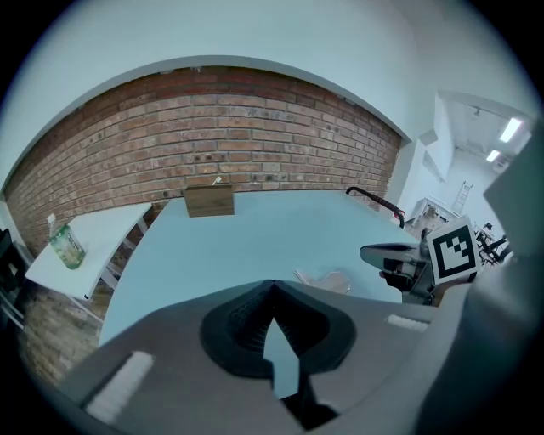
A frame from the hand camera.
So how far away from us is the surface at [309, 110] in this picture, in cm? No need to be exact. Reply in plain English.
From the viewpoint of this photo, the surface at [309, 110] is 59 cm away.
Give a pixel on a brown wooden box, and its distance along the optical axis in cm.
[208, 200], 46 cm
